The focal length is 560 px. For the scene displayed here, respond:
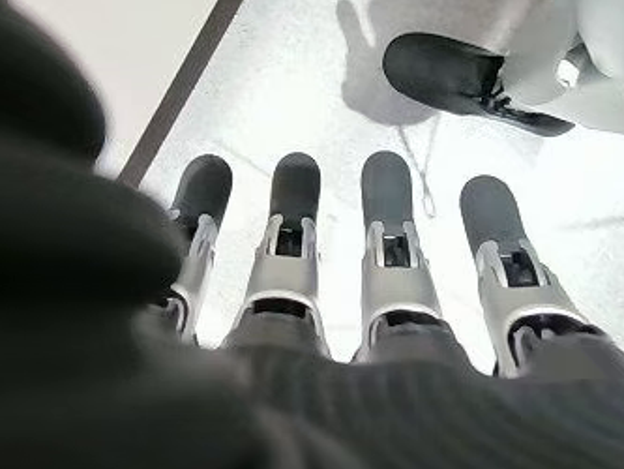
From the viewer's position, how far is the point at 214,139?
54.0 cm

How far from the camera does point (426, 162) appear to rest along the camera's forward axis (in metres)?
0.505

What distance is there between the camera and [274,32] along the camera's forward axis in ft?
1.693

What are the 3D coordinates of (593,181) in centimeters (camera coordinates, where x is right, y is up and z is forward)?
(23.6, 4.6, 47.5)

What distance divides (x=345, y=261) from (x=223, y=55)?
9.16 inches

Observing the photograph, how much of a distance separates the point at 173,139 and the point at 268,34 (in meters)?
0.142

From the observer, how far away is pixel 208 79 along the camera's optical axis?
532 mm

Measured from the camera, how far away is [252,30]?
1.703 ft

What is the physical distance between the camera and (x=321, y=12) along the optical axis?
0.506 meters

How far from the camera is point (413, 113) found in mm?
503

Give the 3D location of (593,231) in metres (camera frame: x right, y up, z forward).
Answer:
(0.236, 0.004, 0.480)

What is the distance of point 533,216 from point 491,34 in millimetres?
164

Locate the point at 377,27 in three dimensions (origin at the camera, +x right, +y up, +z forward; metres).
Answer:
(0.060, 0.192, 0.499)

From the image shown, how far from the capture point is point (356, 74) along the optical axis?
508 millimetres

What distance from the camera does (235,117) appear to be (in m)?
0.533
